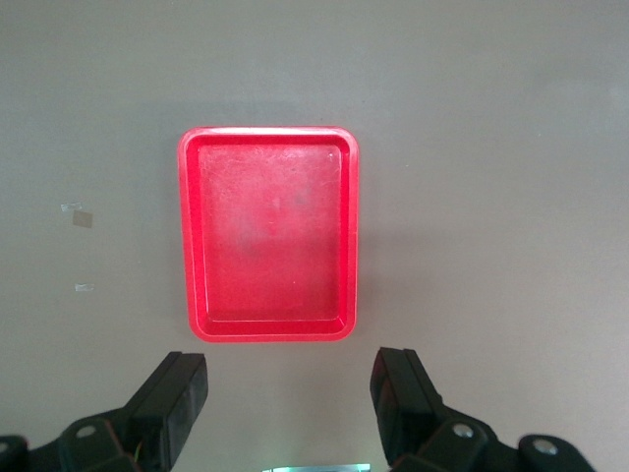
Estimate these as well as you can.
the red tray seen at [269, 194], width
26.4 centimetres
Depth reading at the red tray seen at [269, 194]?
59.2 centimetres
